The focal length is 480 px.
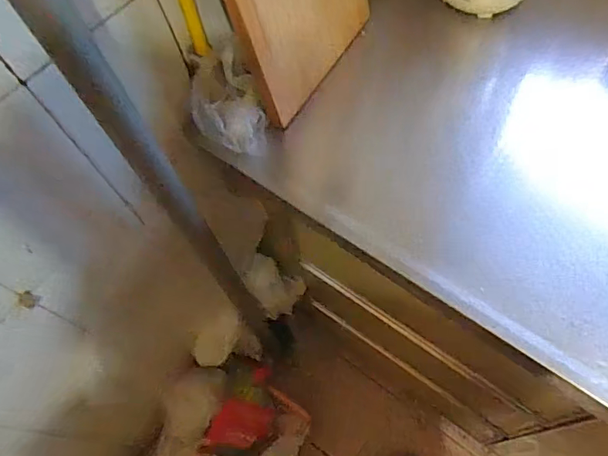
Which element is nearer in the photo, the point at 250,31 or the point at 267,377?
the point at 250,31

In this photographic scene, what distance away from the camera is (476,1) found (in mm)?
601

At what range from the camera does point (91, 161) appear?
524 millimetres

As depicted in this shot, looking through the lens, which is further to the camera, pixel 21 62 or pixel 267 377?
pixel 267 377

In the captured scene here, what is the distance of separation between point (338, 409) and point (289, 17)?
3.003ft

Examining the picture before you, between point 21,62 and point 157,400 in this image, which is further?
point 157,400

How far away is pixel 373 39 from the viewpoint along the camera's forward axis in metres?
0.731

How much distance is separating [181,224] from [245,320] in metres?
0.382

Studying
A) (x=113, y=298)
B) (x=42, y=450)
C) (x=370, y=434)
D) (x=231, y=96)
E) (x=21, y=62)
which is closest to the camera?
(x=21, y=62)

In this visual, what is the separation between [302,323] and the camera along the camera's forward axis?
1.134 m

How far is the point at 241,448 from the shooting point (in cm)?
94.9

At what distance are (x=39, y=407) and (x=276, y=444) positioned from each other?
0.462m

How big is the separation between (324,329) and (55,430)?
576 mm

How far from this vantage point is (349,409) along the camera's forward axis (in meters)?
1.147

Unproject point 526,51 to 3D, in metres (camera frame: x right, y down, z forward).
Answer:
(0.358, -0.283, 0.758)

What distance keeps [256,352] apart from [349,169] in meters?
0.400

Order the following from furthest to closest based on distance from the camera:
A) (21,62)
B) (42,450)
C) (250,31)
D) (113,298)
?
(42,450)
(113,298)
(250,31)
(21,62)

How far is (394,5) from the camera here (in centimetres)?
71.3

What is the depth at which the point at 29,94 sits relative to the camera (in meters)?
0.441

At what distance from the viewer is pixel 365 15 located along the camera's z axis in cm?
63.8

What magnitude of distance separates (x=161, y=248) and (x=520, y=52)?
62.5 cm

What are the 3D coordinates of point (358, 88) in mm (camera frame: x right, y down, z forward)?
(87, -218, 760)

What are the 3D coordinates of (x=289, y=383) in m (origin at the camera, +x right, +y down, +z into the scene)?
(-0.031, 0.368, 1.134)
